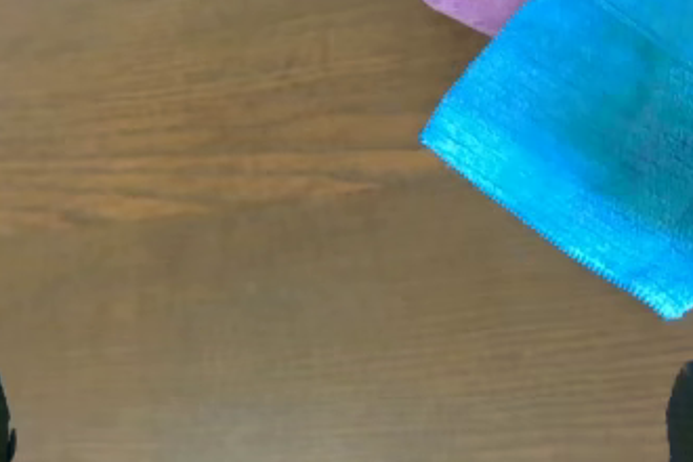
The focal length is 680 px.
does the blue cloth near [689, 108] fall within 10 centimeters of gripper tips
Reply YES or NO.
NO.
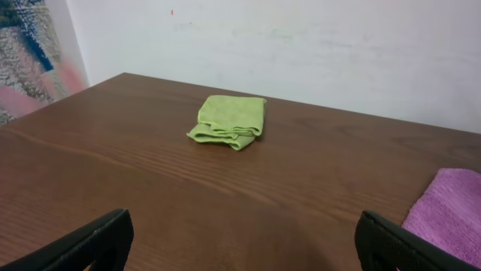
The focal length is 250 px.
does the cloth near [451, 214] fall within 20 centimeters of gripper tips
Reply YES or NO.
NO.
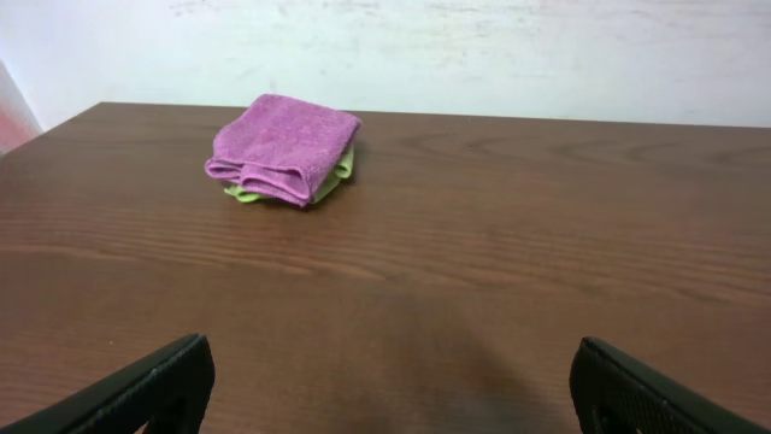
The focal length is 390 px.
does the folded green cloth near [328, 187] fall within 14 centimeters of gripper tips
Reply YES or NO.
NO.
